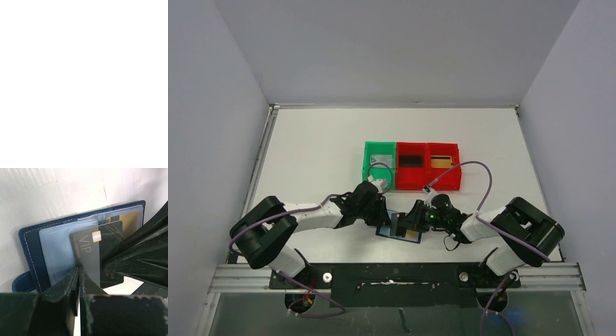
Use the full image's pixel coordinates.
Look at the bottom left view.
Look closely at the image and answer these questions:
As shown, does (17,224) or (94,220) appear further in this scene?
(94,220)

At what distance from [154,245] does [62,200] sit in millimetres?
93

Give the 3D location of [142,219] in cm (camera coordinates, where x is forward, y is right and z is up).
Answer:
(18.1, 7.8, 4.2)

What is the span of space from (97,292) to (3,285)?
86 mm

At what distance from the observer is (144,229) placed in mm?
146

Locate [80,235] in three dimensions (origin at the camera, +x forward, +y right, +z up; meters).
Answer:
(0.133, -0.004, 0.016)

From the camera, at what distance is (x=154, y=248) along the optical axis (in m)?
0.13

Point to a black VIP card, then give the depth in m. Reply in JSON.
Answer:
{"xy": [92, 252], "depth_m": 0.146}

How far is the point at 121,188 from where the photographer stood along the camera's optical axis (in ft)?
0.51

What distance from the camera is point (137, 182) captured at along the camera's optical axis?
167 millimetres

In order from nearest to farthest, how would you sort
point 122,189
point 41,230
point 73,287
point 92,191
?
point 73,287 < point 41,230 < point 92,191 < point 122,189

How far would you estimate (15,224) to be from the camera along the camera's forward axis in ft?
0.35

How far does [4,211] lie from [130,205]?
5.24 inches

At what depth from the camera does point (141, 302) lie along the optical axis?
3.3 cm

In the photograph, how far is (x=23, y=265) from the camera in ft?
0.40

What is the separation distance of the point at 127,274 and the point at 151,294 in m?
0.20

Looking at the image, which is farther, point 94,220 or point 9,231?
point 94,220

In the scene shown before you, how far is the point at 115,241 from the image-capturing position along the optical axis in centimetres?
15.0
